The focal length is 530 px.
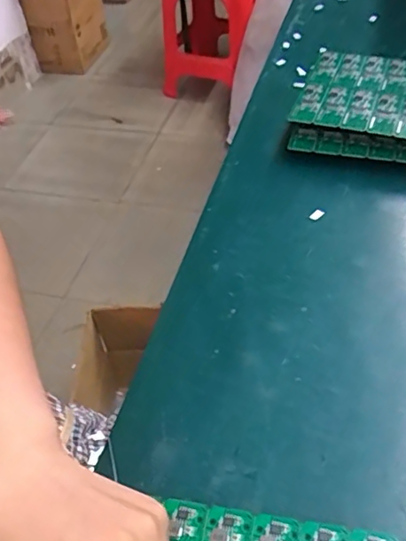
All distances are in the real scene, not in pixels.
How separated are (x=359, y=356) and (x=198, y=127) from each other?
1.53m

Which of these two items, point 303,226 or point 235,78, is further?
point 235,78

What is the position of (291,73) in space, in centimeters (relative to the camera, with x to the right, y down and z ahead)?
(8.9, -19.6, 55.4)

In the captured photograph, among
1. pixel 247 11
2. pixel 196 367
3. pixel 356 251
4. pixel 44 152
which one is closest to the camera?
pixel 196 367

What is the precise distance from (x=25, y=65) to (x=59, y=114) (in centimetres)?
20.9

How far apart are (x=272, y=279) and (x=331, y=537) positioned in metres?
0.17

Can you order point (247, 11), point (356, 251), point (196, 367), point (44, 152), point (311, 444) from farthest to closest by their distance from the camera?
point (44, 152), point (247, 11), point (356, 251), point (196, 367), point (311, 444)

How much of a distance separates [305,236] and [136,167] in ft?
4.44

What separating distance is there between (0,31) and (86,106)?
346mm

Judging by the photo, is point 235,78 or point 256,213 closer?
point 256,213

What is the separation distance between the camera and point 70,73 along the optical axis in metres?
2.06

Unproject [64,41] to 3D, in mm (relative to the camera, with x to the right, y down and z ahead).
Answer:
(-474, -781, 1949)

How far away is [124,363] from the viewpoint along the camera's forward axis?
40.18 inches

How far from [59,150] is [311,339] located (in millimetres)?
1675

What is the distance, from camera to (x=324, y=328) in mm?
327

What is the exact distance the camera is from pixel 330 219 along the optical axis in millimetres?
400

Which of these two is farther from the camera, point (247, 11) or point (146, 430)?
point (247, 11)

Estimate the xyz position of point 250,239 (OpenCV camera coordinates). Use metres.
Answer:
(0.035, -0.022, 0.389)

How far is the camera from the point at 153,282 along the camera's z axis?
1390 millimetres

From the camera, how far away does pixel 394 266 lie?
1.190 feet

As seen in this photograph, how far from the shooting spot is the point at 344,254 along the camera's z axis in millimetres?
373

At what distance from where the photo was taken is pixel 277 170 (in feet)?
1.45

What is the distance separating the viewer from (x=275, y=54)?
60.2 cm
